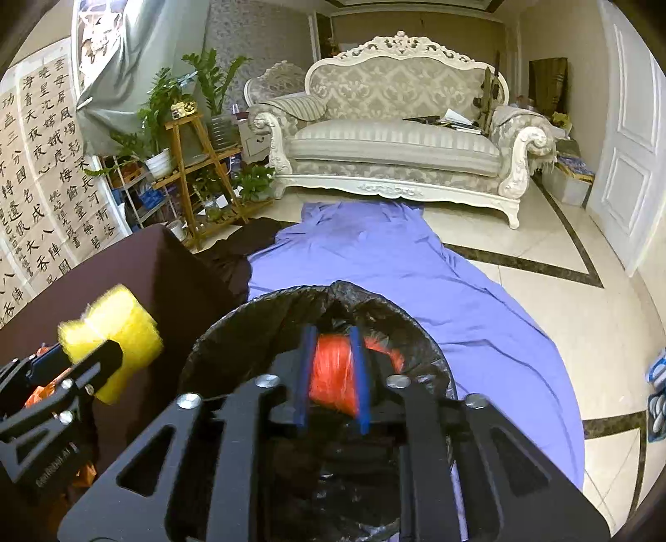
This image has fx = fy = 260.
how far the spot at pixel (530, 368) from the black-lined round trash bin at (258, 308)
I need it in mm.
Best guess: 900 mm.

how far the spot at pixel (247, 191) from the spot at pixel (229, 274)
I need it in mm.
Best guess: 548 mm.

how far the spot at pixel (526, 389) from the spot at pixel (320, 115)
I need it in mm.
Best guess: 2016 mm.

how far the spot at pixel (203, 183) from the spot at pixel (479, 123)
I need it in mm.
Best guess: 1787 mm.

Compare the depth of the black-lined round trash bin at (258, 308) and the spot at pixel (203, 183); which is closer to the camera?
It looks like the black-lined round trash bin at (258, 308) is nearer.

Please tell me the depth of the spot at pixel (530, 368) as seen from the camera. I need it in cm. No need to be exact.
It's 65 cm away.

